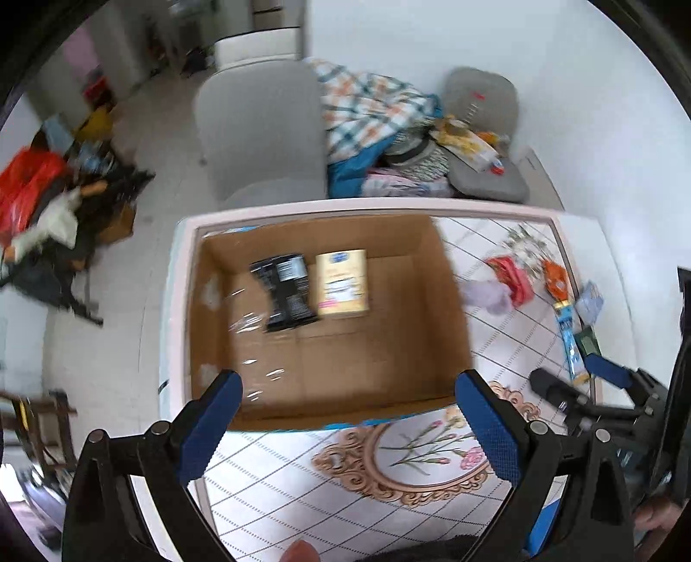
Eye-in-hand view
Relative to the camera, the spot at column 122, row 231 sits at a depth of 1112 millimetres.
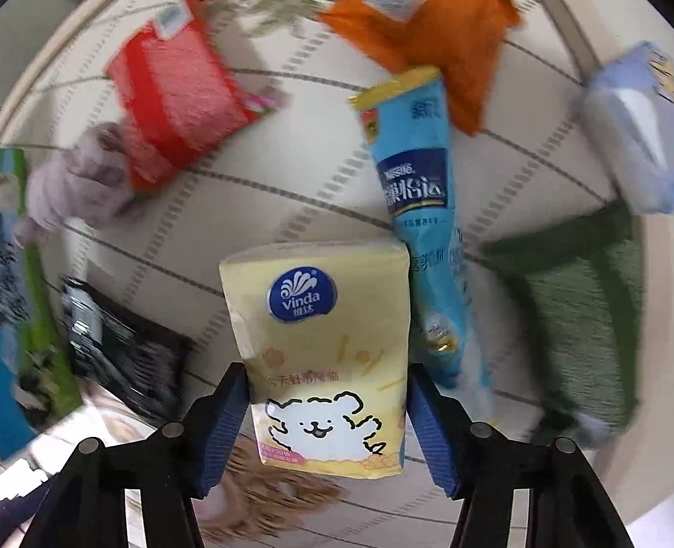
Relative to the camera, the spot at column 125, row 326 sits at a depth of 162 millimetres.
